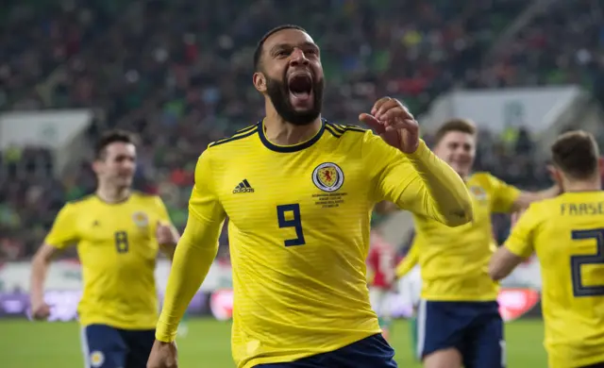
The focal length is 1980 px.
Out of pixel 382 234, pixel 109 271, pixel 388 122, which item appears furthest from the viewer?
pixel 382 234

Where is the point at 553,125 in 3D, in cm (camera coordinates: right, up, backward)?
(629, 145, -4962)

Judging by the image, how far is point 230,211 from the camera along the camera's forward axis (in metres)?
8.89

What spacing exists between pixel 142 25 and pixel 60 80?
437 centimetres

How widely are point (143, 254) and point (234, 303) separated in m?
6.48

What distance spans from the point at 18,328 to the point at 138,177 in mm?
12040

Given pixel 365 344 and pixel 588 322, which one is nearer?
pixel 365 344

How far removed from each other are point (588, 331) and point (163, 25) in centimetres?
5242

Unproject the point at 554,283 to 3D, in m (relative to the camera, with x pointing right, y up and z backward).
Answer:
(1.41, -0.56, -11.09)

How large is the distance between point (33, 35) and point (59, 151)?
9.76 m

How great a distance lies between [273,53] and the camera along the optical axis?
8750 millimetres

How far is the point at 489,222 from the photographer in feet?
50.4

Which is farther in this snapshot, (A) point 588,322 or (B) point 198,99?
(B) point 198,99

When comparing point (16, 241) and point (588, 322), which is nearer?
point (588, 322)

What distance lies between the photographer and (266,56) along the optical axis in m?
8.84

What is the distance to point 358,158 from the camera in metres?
8.55

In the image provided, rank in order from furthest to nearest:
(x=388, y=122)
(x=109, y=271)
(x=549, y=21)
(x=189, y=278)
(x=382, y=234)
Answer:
(x=549, y=21) > (x=382, y=234) > (x=109, y=271) > (x=189, y=278) > (x=388, y=122)

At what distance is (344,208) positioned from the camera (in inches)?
334

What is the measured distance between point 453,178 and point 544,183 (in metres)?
37.9

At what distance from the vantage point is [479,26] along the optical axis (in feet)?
190

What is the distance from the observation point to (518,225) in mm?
11547

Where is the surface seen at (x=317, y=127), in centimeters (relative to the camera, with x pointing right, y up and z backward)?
(7, 25, -880)

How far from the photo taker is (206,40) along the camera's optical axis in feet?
202
